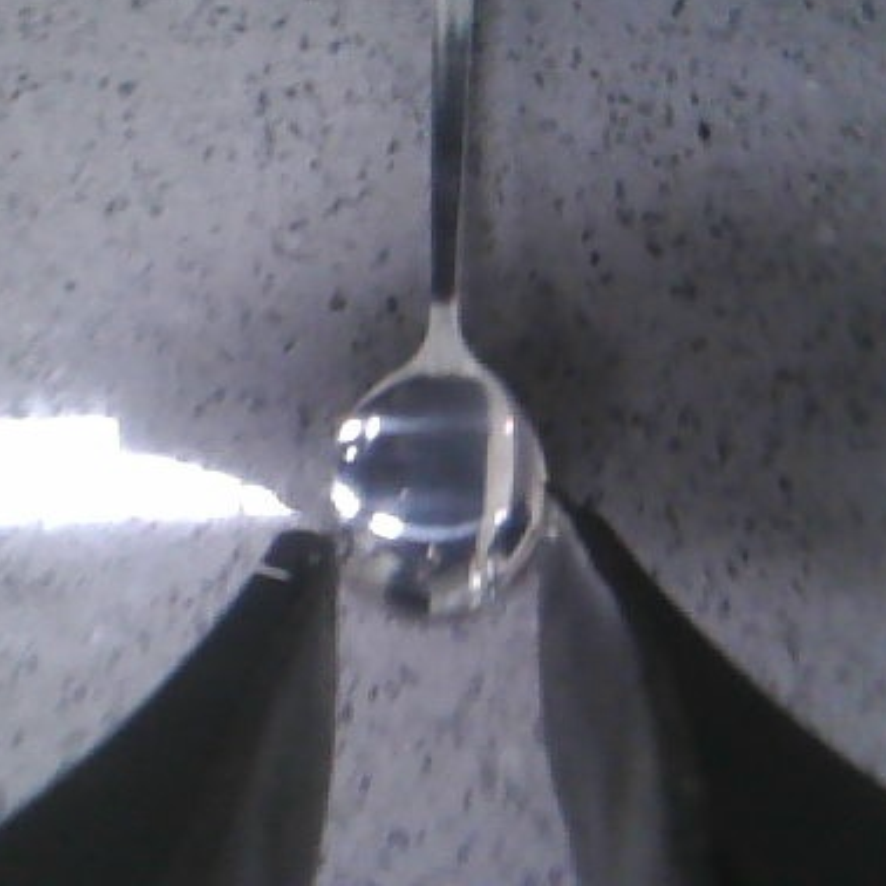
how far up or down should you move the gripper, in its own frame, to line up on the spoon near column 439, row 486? 0.025 meters down
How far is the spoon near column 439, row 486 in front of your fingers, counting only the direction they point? 0.068 meters
